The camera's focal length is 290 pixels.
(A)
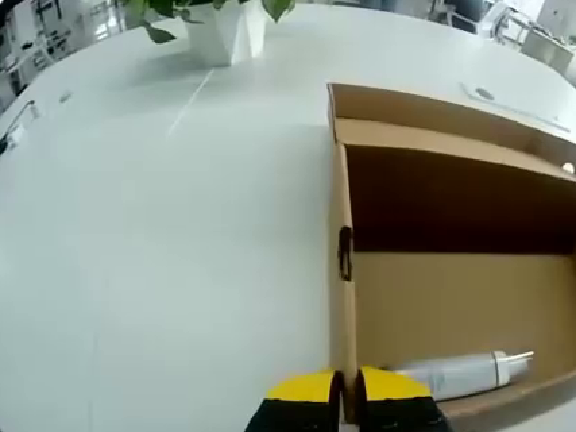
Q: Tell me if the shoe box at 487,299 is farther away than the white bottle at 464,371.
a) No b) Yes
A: b) Yes
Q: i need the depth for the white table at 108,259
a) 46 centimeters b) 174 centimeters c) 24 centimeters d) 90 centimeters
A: c) 24 centimeters
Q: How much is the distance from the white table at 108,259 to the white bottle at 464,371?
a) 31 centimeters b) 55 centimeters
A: a) 31 centimeters
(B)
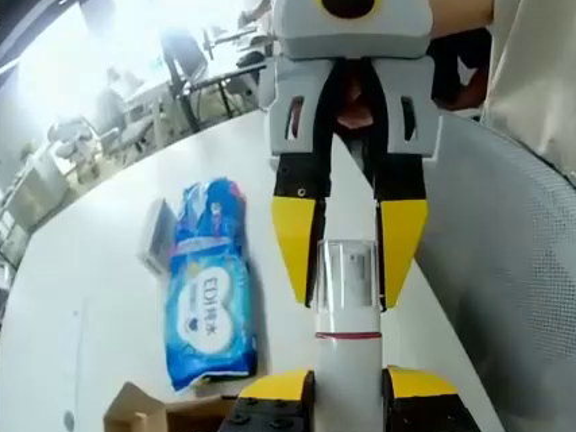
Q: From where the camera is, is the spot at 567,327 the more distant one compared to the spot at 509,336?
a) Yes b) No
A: b) No
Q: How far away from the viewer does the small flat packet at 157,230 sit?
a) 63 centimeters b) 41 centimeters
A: b) 41 centimeters
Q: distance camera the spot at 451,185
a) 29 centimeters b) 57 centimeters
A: a) 29 centimeters
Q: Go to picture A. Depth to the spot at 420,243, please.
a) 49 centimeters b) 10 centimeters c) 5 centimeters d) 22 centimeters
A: d) 22 centimeters
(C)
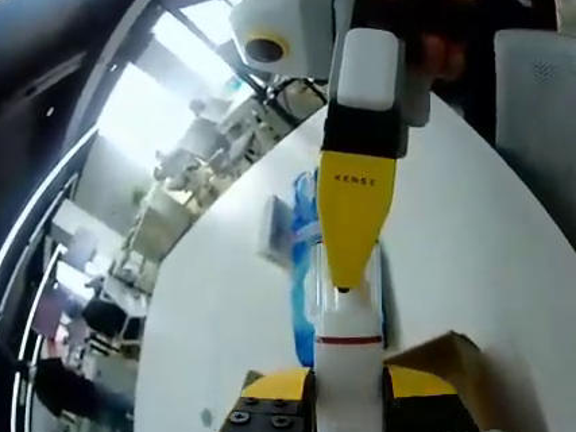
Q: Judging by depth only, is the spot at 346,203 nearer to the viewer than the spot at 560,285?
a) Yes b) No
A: a) Yes
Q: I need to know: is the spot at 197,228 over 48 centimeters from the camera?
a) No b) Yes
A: b) Yes
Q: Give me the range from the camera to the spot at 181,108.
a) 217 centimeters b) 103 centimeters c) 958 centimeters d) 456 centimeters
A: d) 456 centimeters
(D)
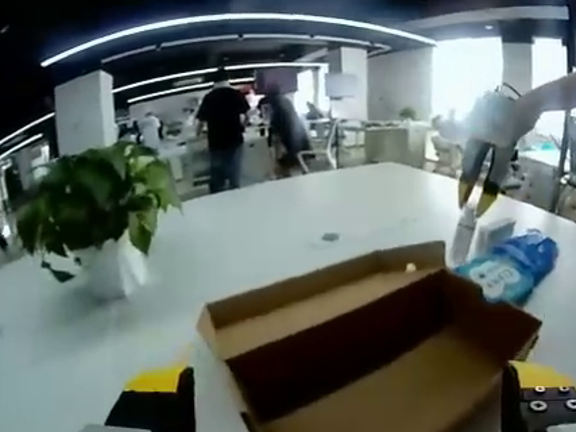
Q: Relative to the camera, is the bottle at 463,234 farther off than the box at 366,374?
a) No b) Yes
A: b) Yes
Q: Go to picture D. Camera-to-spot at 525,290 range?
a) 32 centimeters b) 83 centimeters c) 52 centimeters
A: a) 32 centimeters
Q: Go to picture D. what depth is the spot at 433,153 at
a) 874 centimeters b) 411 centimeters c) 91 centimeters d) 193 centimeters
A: b) 411 centimeters
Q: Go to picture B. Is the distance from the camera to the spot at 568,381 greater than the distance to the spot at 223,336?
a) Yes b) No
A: b) No
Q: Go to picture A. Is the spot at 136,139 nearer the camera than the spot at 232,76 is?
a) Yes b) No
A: a) Yes
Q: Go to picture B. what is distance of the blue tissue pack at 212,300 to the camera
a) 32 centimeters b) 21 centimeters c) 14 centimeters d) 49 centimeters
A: a) 32 centimeters
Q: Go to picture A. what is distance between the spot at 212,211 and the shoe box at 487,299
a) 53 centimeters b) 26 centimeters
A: b) 26 centimeters
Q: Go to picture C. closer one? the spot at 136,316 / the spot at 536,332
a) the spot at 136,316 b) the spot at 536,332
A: b) the spot at 536,332
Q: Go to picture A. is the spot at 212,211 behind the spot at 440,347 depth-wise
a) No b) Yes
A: b) Yes
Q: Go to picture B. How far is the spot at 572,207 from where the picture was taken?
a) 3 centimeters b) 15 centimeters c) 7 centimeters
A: b) 15 centimeters
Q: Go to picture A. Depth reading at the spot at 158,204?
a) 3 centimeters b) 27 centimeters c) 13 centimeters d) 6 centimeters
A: b) 27 centimeters
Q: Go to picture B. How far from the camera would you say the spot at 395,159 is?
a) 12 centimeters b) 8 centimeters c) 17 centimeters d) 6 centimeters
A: a) 12 centimeters
